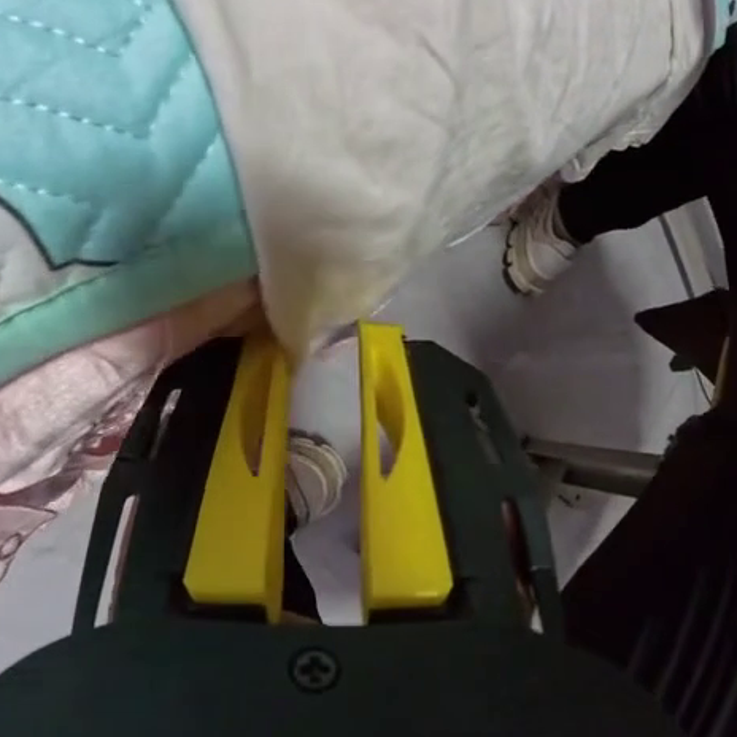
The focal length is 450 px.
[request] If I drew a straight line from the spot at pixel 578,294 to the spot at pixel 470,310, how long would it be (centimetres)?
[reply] The 3D distance between the spot at pixel 578,294 and the spot at pixel 470,310 comes to 30.0 cm.
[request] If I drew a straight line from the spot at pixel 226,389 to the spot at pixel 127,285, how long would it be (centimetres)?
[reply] The 3D distance between the spot at pixel 226,389 and the spot at pixel 127,285 comes to 3.2 cm.
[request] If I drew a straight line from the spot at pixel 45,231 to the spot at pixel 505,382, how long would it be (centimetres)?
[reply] The 3D distance between the spot at pixel 45,231 and the spot at pixel 505,382 comes to 78.7 cm.
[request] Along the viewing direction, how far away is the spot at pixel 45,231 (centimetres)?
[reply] Measured from the camera, the spot at pixel 45,231 is 5.9 cm away.
